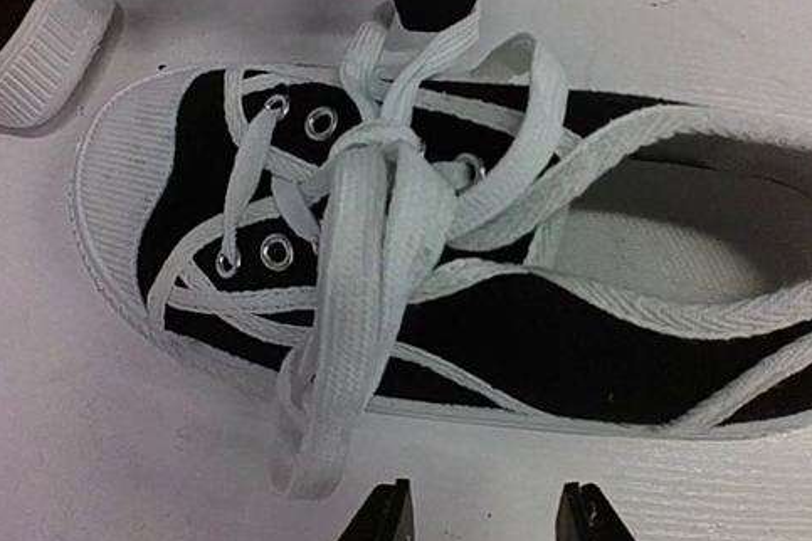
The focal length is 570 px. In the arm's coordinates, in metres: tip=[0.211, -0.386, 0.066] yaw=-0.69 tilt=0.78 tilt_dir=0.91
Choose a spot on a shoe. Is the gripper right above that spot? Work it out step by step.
Shoe: pixel (612, 318)
Where the gripper would land: (499, 467)
Offset right in the picture ≈ 0.022 m
Offset up in the picture ≈ 0.034 m
Picture right, in the arm's axes = (cos(yaw), sin(yaw)) = (cos(-0.69), sin(-0.69)) = (0.771, -0.637)
Picture up, in the arm's axes = (-sin(yaw), cos(yaw)) = (0.637, 0.771)
Move = offset right * picture right + offset up * picture up = 0.022 * (0.771, -0.637) + 0.034 * (0.637, 0.771) = (0.039, 0.012) m
Target = tip + move = (0.211, -0.386) + (0.039, 0.012) = (0.250, -0.374) m
Distance to move = sqrt(0.039^2 + 0.012^2) = 0.041 m
Lined up (within 0.02 m)? 0.041 >= 0.02, so no
